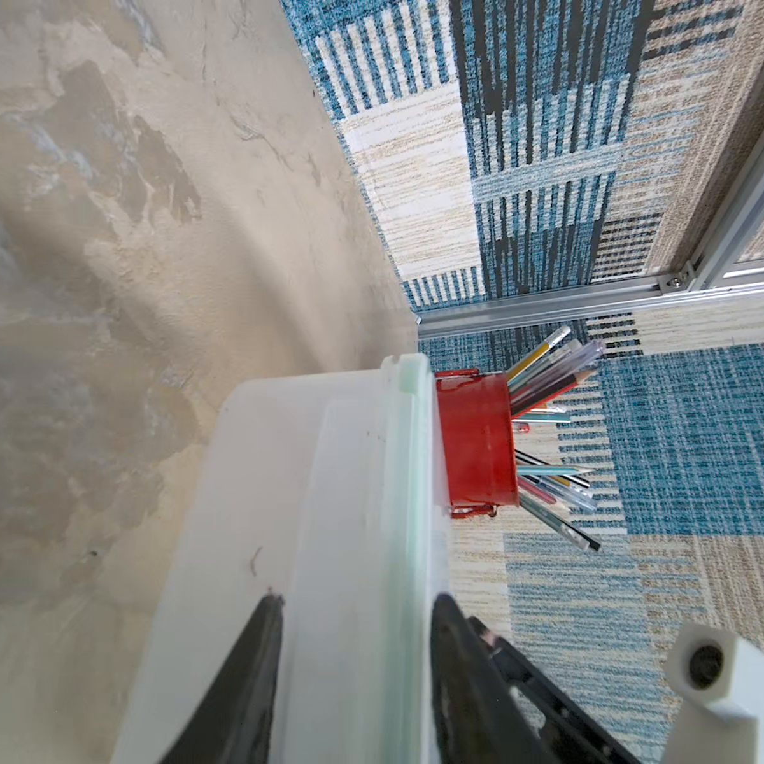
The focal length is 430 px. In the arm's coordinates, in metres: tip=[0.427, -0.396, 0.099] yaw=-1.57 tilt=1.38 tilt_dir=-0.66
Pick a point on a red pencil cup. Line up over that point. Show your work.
Red pencil cup: pixel (474, 396)
Where the gripper would land: (93, 607)
Offset right in the picture ≈ 0.186 m
Offset up in the picture ≈ 0.114 m
Picture right, in the arm's axes = (cos(yaw), sin(yaw)) = (cos(-1.57), sin(-1.57)) = (0.001, -1.000)
Picture up, in the arm's axes = (-sin(yaw), cos(yaw)) = (1.000, 0.001)
Move = offset right · picture right + offset up · picture up = 0.186 · (0.001, -1.000) + 0.114 · (1.000, 0.001) = (0.114, -0.186) m
Goal = tip + move = (0.427, -0.396) + (0.114, -0.186) = (0.541, -0.582) m
Distance to move = √(0.114² + (-0.186)²) = 0.218 m
Already lined up (within 0.02 m)? 0.218 ≥ 0.02, so no
